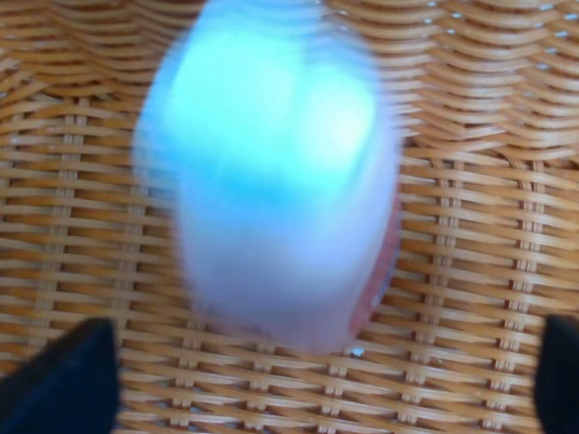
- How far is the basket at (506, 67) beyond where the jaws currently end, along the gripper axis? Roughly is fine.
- 44 mm
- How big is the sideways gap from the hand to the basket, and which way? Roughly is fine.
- 41 mm to the right
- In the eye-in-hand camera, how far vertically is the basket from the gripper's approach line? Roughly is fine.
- 52 mm up
